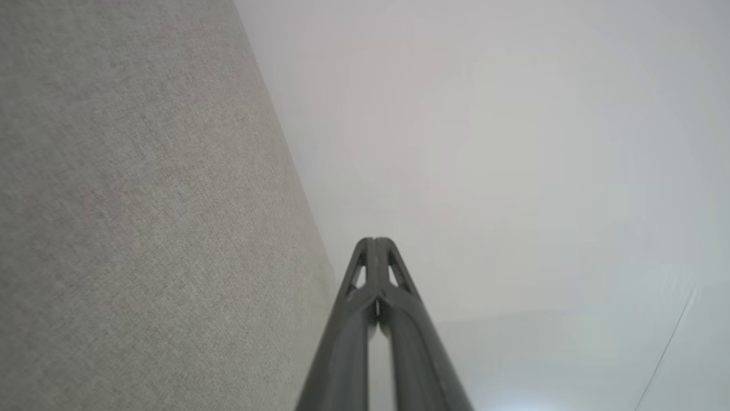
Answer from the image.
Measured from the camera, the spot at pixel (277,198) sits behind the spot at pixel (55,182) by 8.3 in.
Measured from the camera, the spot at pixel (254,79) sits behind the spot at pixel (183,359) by 6.8 in.
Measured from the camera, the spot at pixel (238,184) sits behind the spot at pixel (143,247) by 4.0 in.
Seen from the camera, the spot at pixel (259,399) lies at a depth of 9.6 in.
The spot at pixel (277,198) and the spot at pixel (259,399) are 7.9 in apart.
